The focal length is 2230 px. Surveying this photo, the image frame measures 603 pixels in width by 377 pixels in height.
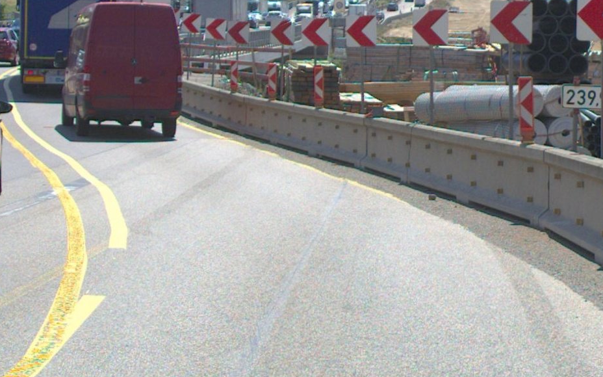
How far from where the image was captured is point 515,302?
1524cm

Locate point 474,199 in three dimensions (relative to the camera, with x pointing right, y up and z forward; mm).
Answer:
(2055, -131, 26431)

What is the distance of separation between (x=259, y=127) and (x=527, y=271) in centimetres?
2841

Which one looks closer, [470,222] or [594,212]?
[594,212]

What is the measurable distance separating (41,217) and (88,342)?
1042 centimetres

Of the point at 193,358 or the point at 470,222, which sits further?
the point at 470,222

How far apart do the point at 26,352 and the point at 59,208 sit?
1192 cm

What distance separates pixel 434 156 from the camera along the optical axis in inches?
1164

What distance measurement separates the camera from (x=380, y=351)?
41.2 feet

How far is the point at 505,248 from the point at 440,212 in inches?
183

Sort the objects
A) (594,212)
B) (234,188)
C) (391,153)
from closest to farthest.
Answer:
(594,212)
(234,188)
(391,153)

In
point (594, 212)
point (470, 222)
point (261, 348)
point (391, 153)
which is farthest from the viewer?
point (391, 153)

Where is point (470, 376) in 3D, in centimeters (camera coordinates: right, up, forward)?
(88, -97, 1159)

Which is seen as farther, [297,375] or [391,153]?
[391,153]

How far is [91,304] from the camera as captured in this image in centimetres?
1483

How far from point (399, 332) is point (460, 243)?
6916 millimetres

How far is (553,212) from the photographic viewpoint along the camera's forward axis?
22.2 m

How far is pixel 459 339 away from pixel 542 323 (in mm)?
1082

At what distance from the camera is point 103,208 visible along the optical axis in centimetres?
2418

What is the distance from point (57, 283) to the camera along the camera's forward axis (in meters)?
16.2

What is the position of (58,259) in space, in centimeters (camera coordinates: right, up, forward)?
(-195, -56, 1802)

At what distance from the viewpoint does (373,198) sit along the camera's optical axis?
2702cm

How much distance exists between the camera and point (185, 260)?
18.4 meters
